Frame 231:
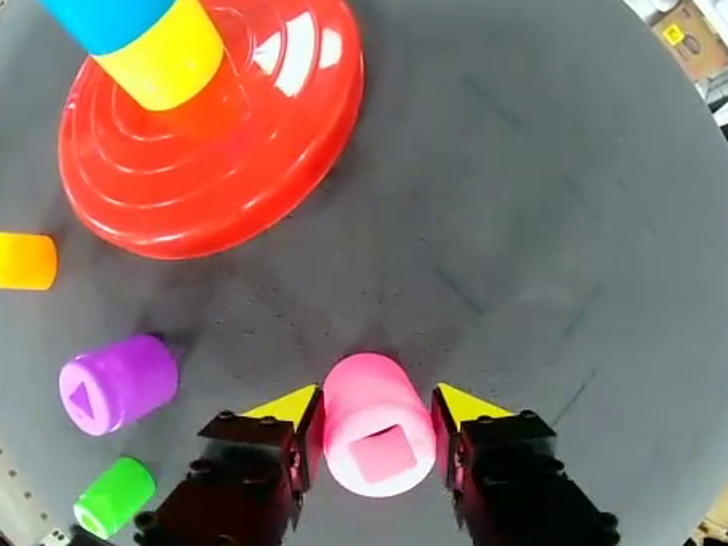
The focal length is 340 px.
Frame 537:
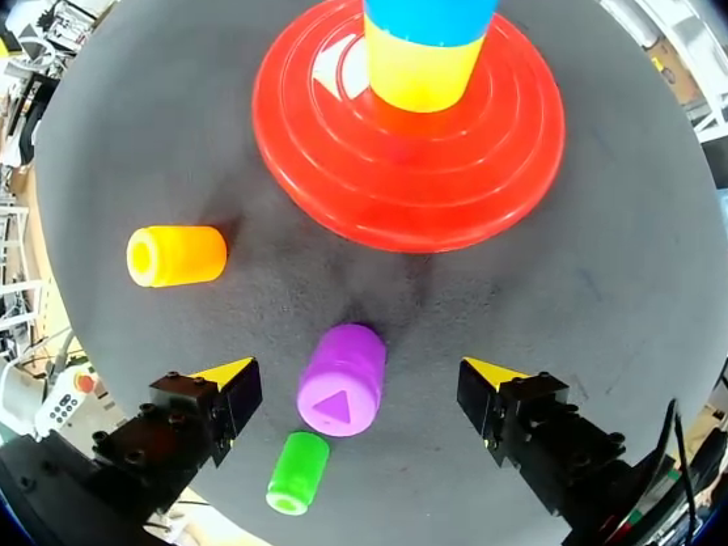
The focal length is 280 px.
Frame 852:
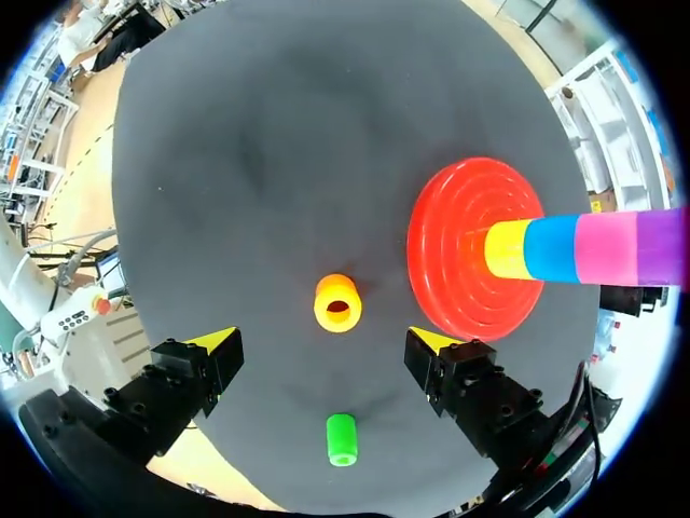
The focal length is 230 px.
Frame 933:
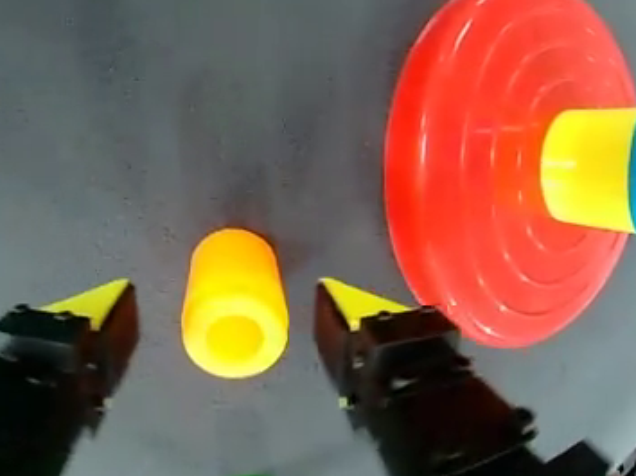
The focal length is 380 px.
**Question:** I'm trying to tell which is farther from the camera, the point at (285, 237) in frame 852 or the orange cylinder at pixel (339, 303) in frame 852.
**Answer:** the point at (285, 237) in frame 852

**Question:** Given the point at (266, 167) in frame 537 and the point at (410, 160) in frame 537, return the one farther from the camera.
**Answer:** the point at (266, 167) in frame 537

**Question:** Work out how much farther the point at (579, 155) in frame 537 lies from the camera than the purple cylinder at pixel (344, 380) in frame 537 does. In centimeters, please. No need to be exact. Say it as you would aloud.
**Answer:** three centimetres

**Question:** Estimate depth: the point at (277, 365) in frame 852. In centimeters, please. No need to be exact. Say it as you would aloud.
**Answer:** eighteen centimetres

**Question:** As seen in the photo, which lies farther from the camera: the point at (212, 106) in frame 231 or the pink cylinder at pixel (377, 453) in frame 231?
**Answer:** the point at (212, 106) in frame 231

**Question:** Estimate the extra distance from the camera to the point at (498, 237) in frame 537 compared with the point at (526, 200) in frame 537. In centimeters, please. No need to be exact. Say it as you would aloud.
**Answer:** two centimetres

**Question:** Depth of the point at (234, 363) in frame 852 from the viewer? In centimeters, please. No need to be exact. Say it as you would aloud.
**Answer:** nine centimetres

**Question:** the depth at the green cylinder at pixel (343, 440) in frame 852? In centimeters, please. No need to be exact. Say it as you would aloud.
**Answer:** fifteen centimetres

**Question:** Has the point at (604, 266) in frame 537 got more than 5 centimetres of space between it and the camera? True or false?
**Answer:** true

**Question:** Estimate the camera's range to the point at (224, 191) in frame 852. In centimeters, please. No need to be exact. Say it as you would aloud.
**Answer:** eighteen centimetres

